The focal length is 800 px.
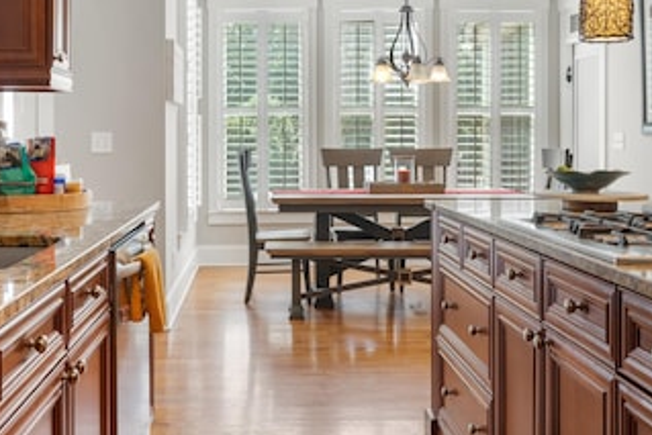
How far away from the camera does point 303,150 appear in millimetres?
7388

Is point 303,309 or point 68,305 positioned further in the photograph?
point 303,309

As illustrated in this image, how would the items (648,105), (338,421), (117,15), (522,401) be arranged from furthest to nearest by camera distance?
(648,105) → (117,15) → (338,421) → (522,401)

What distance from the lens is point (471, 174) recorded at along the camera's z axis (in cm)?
764

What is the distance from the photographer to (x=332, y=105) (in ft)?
24.2

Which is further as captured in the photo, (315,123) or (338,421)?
(315,123)

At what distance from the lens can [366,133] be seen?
7438mm

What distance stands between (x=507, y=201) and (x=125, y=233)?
1.45m

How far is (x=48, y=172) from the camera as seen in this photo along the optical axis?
2.80 m

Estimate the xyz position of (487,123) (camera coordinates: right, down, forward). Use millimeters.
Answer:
(1523, -900, 7601)

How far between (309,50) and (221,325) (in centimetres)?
323

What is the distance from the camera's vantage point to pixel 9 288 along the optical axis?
1327mm

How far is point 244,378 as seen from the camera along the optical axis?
13.1ft

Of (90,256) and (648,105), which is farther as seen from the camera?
(648,105)

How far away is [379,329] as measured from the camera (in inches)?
199

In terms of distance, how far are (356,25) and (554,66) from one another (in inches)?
76.4

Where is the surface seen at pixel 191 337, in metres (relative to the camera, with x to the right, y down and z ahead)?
(-0.80, 0.70, 4.73)

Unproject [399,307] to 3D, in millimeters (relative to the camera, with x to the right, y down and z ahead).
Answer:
(504, 615, 5669)

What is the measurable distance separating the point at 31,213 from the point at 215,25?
4903mm

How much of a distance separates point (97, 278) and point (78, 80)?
3.06 m

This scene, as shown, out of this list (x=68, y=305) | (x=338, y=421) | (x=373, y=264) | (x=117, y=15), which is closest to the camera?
(x=68, y=305)

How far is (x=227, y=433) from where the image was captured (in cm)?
328

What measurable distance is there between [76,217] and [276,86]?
192 inches
